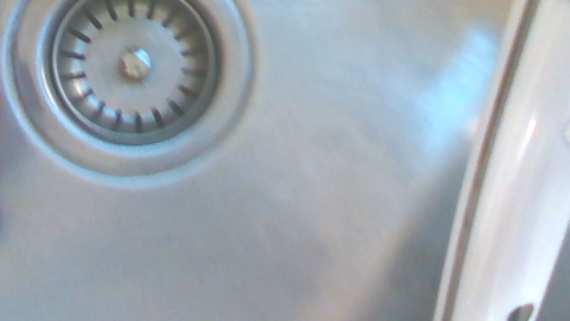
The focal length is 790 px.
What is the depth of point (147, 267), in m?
0.372
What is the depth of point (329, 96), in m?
0.399
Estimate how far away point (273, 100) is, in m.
0.395
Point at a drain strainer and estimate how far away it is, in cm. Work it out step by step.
Position in the image: (133, 53)
Edge pixels: (52, 63), (216, 63)
Apparent size = 216 − 52 = 164 px
Real size ≈ 8.0 cm
Depth = focal length × real size / apparent size = 790 × 8.0 / 164 = 38.5 cm
